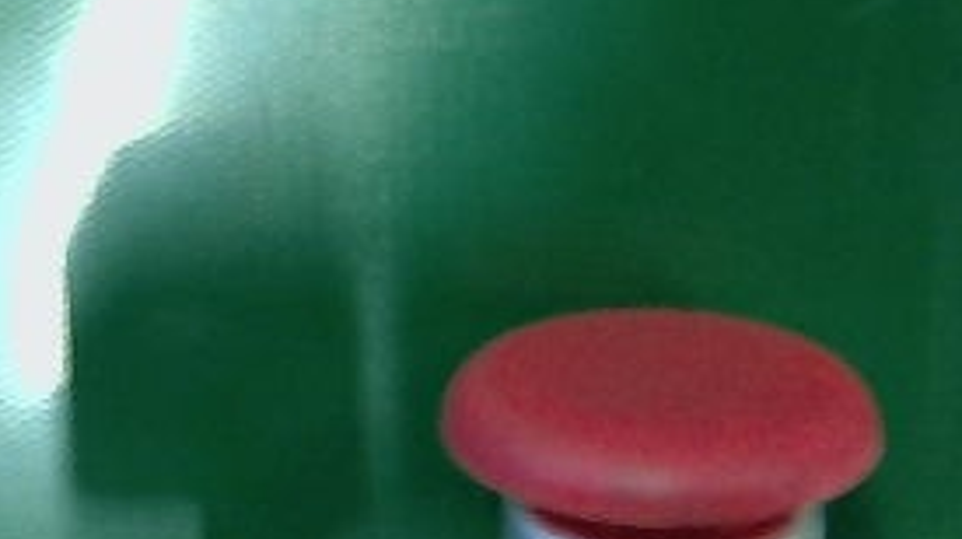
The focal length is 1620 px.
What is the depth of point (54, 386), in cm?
18.0
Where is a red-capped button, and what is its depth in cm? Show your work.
Position in the image: (666, 421)
Opposite edges: (442, 421), (879, 421)
Size in pixels = 879 − 442 = 437 px
Physical size ≈ 4.4 cm
Distance from the camera = focal length × physical size / size in pixels = 1620 × 4.4 / 437 = 16.3 cm
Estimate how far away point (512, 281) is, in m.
0.179
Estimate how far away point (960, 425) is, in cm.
18.0
